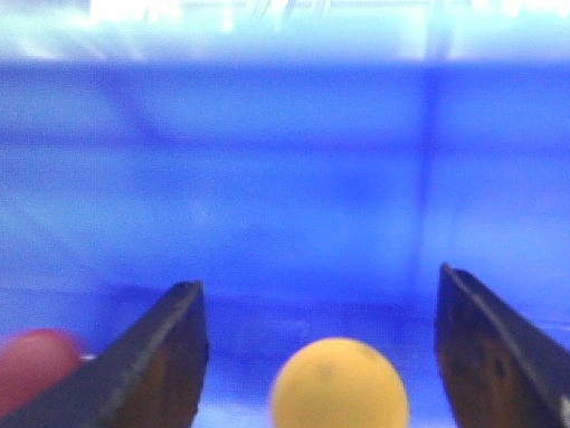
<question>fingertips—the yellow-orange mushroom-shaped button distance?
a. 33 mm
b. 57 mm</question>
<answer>b</answer>
